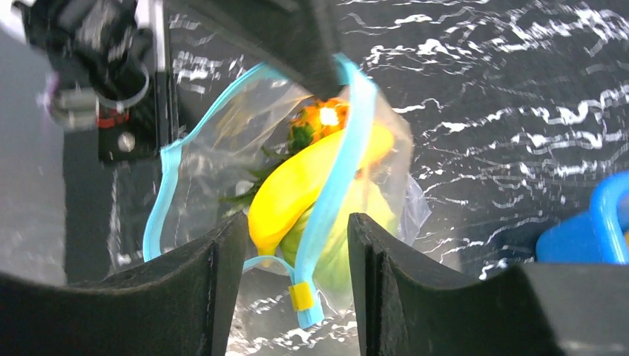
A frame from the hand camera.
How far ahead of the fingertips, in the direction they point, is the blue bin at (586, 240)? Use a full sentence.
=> The axial distance from the jaws to the blue bin at (586, 240) is 2.1 in.
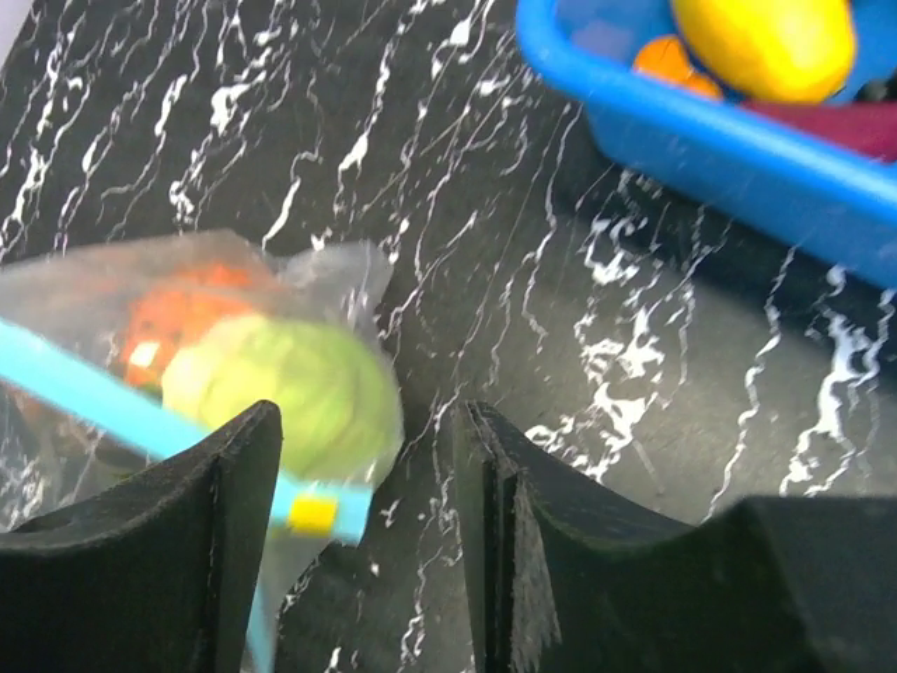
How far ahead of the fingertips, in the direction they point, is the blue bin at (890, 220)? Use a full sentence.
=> The axial distance from the jaws to the blue bin at (890, 220) is 3.4 in.
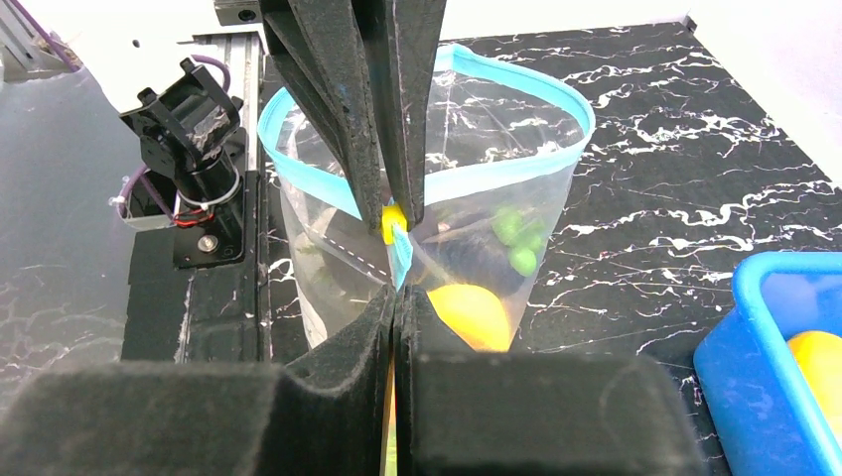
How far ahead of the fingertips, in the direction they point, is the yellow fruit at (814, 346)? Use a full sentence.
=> The axial distance from the jaws to the yellow fruit at (814, 346) is 3.0 in.
